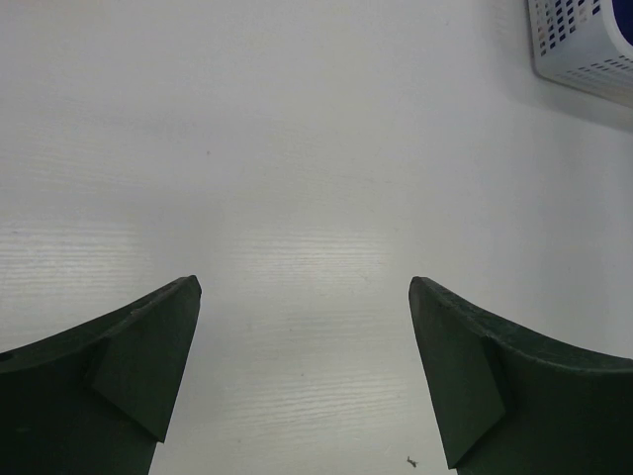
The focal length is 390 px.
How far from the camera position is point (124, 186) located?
258 millimetres

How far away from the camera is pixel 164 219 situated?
266 mm

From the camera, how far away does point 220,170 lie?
287mm

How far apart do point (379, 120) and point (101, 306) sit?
0.894 feet

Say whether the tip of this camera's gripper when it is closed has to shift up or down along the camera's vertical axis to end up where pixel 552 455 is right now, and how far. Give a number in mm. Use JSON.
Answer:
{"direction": "down", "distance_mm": 20}

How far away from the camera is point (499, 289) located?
393mm

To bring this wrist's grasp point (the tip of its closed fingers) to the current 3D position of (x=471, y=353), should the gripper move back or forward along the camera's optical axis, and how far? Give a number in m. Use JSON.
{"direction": "back", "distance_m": 0.056}

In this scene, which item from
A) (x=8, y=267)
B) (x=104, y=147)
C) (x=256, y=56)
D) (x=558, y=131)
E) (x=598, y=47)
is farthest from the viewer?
(x=558, y=131)

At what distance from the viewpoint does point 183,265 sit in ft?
0.87

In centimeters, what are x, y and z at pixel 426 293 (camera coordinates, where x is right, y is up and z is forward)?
(3.6, -1.7, 13.0)

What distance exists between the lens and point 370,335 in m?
0.32

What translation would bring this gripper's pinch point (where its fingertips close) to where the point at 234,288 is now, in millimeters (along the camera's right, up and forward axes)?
(-55, -16, 130)

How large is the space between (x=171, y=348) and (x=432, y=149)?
0.33m

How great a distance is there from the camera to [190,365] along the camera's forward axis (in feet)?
0.85

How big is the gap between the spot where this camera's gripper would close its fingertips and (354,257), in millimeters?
180

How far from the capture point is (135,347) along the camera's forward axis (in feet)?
0.33

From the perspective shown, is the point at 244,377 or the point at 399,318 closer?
the point at 244,377

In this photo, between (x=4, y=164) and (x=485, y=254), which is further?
(x=485, y=254)

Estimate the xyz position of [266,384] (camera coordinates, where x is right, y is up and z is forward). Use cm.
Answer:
(-3.8, -10.2, 28.0)

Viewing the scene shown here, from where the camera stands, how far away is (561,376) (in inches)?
2.32

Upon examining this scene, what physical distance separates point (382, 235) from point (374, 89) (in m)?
0.14

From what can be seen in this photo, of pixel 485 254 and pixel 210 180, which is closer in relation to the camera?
pixel 210 180

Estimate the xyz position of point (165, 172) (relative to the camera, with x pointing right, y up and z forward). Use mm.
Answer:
(-108, 49, 271)

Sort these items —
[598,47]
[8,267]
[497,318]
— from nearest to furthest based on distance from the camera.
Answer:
1. [497,318]
2. [8,267]
3. [598,47]

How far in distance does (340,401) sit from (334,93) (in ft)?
0.85

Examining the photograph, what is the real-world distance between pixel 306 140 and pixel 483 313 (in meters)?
0.25

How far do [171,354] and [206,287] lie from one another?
0.494 feet
